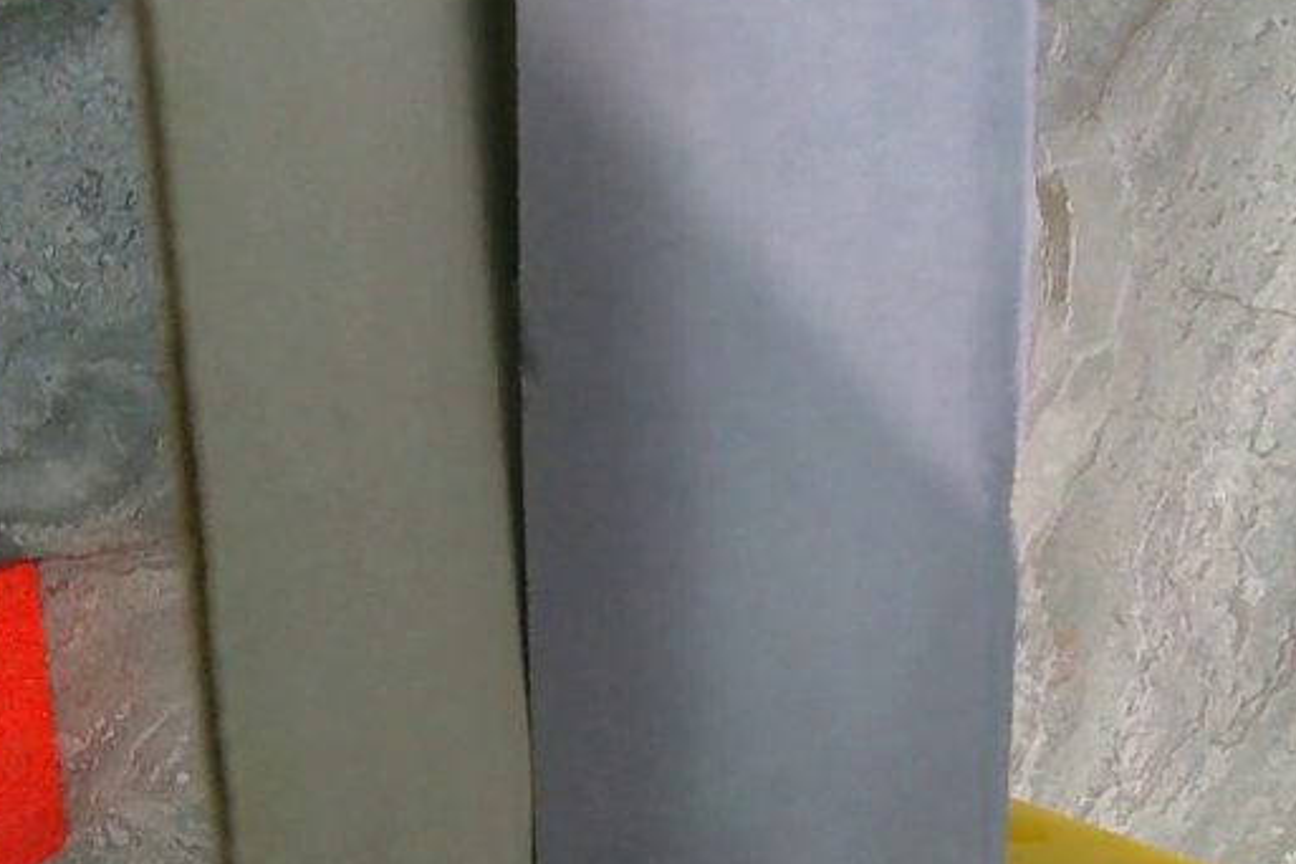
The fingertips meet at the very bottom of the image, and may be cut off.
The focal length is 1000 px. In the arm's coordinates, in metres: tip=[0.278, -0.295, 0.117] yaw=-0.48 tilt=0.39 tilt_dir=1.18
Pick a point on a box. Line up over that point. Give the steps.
Box: at (769, 493)
Spot straight below the gripper: (756, 841)
Error right in the image: about 0.003 m
Error up in the image: about 0.036 m
Image right, in the arm's axes = (cos(yaw), sin(yaw)) = (cos(-0.48), sin(-0.48)) = (0.887, -0.462)
Image up, in the arm's axes = (-sin(yaw), cos(yaw)) = (0.462, 0.887)
Move = error right * image right + error up * image up = 0.003 * (0.887, -0.462) + 0.036 * (0.462, 0.887) = (0.019, 0.031) m
New position = tip + move = (0.278, -0.295) + (0.019, 0.031) = (0.297, -0.264) m
Length of the move = sqrt(0.019^2 + 0.031^2) = 0.036 m
Lined up to begin with (within 0.02 m)? 0.036 >= 0.02, so no
